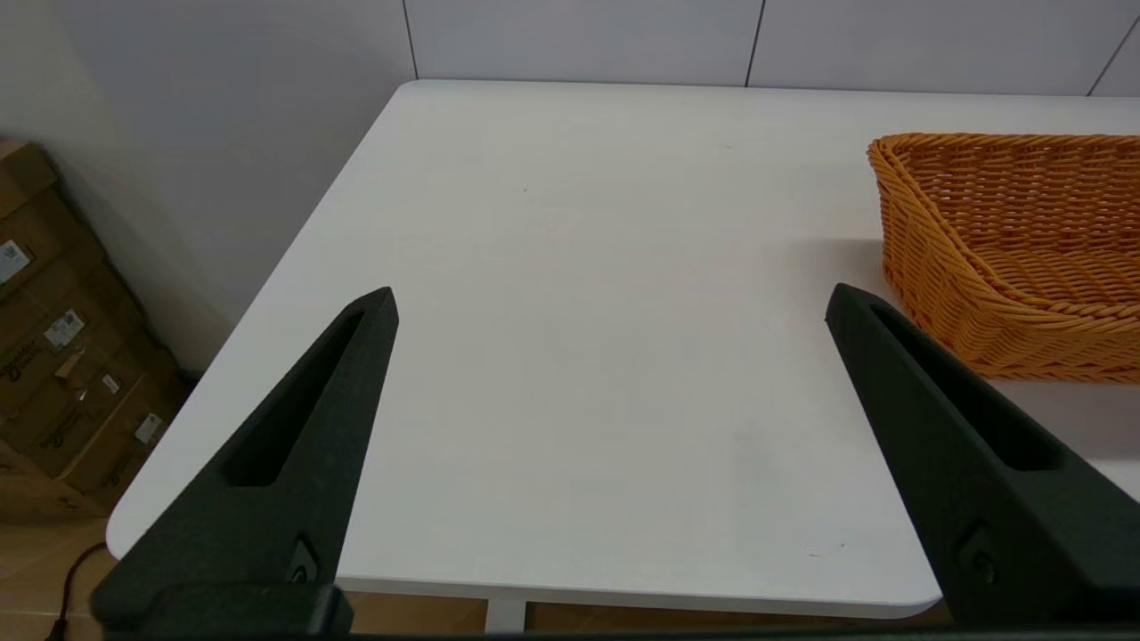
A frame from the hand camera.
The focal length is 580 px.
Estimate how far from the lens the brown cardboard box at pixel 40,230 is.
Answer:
86 cm
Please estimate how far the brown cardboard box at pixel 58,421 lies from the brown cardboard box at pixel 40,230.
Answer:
31 cm
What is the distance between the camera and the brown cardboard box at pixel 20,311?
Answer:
84 cm
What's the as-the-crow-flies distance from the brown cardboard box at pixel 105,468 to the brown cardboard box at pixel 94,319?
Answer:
28 cm
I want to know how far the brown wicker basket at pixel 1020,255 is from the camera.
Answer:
44 cm
